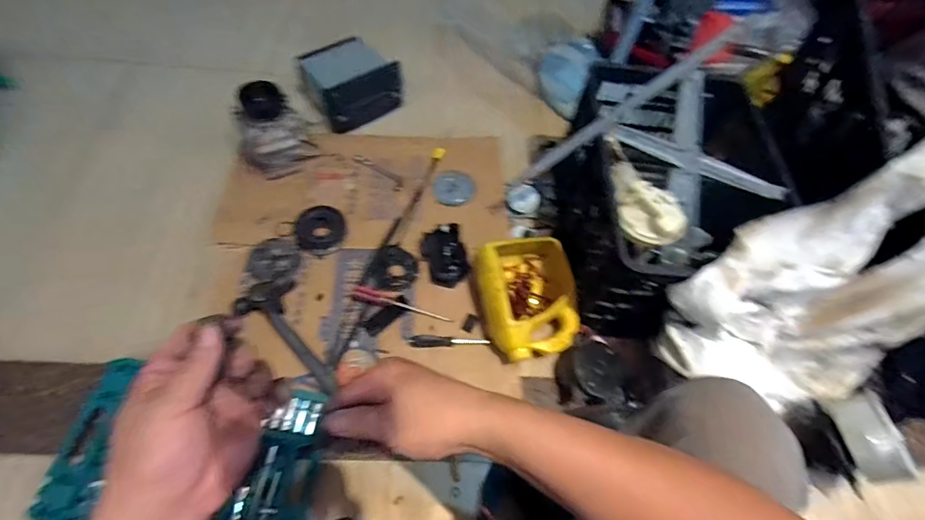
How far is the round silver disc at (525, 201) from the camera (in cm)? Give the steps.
Opposite edges: (505, 199), (541, 199)
Actual size ~ 8.1 cm
Size in the image = 541 - 505 = 36 px
Focal length ~ 440 px
Distance = focal length * actual size / size in the image = 440 * 8.1 / 36 = 99.0 cm
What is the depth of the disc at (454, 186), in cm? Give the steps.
Opposite edges: (432, 188), (476, 188)
Actual size ~ 10.4 cm
Size in the image = 476 - 432 = 44 px
Distance = focal length * actual size / size in the image = 440 * 10.4 / 44 = 104.0 cm
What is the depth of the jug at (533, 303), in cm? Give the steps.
Opposite edges: (526, 237), (526, 359)
Actual size ~ 23.4 cm
Size in the image = 359 - 237 = 122 px
Distance = focal length * actual size / size in the image = 440 * 23.4 / 122 = 84.4 cm
